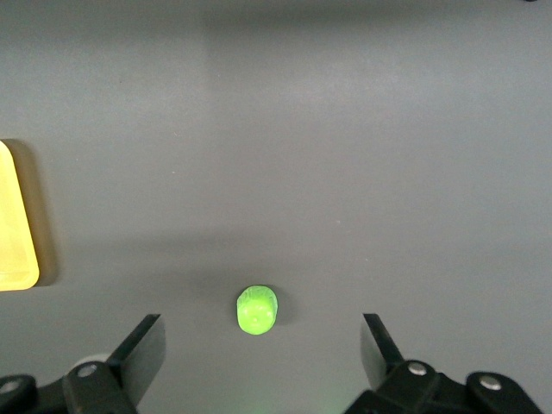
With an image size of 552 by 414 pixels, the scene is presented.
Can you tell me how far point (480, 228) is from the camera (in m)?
0.581

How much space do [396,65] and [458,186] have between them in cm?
22.7

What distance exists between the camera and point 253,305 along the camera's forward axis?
551 millimetres

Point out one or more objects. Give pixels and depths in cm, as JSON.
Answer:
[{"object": "apple", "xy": [257, 311], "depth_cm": 54.9}]

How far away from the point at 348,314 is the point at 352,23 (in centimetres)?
49.5

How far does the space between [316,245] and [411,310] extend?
0.220 metres

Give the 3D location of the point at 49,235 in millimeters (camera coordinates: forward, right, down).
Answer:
(590, -408, 48)

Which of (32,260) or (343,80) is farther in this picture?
(32,260)

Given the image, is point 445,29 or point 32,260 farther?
point 32,260

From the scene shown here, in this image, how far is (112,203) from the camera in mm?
577

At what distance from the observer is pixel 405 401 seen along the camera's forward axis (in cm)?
8.7

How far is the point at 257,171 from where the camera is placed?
0.563 meters

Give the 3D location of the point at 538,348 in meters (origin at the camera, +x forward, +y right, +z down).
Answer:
(0.630, 0.495, 0.267)

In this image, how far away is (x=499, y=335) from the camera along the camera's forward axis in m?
0.625

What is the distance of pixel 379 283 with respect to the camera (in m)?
0.605

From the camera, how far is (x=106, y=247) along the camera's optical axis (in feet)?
1.948

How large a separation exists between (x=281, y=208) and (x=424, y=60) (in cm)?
32.9
